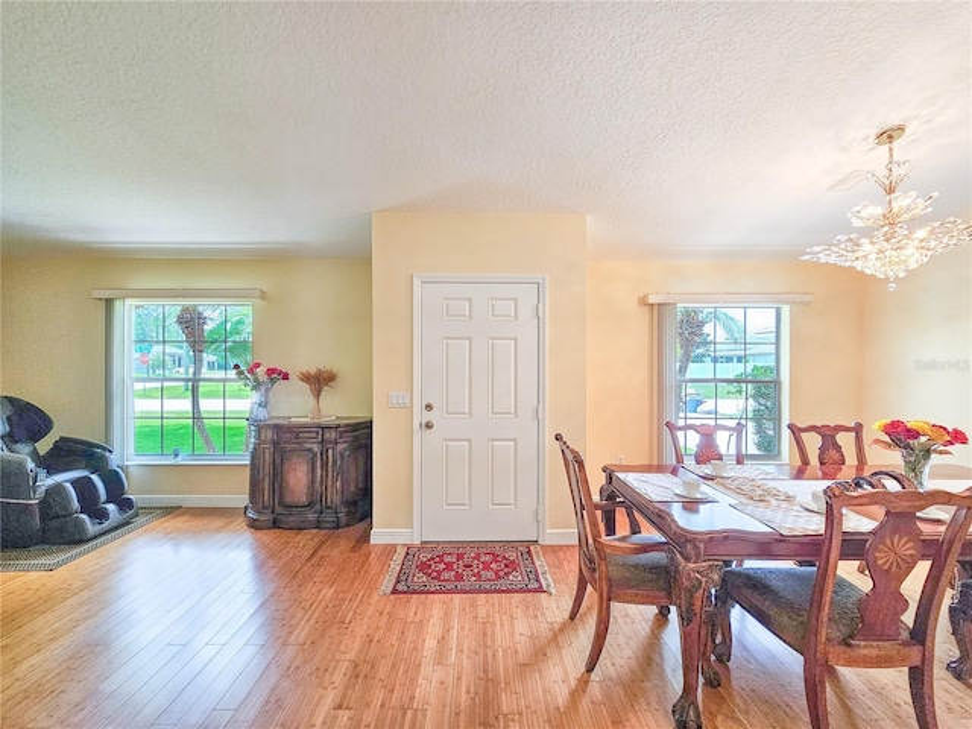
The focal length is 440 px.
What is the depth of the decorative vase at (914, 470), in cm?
204.9
